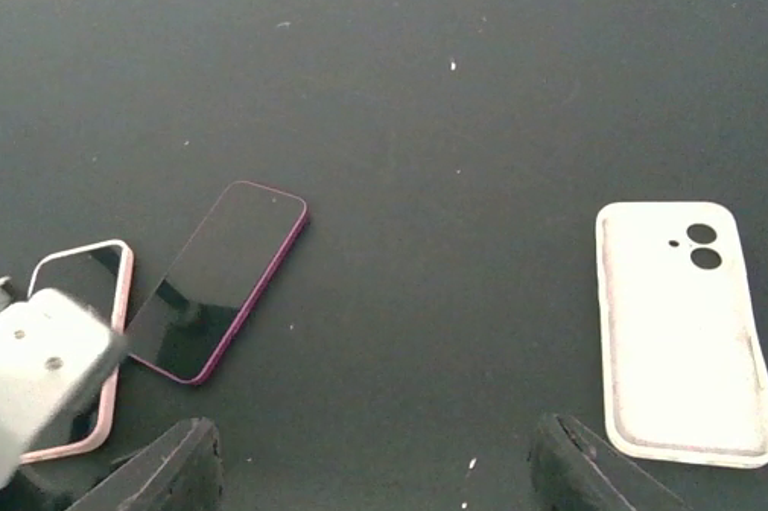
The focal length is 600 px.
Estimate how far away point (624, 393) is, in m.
0.307
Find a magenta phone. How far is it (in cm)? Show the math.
Position in the image: (180, 333)
Endpoints: (157, 369), (271, 189)
Apparent size = sqrt((271 - 157)**2 + (369 - 189)**2) = 213 px
True size ~ 14.7 cm
Depth = focal length * true size / apparent size = 600 * 14.7 / 213 = 41.4 cm
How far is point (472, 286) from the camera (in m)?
0.364
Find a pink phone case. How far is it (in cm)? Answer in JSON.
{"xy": [301, 219], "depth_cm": 41.3}
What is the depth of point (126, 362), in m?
0.385
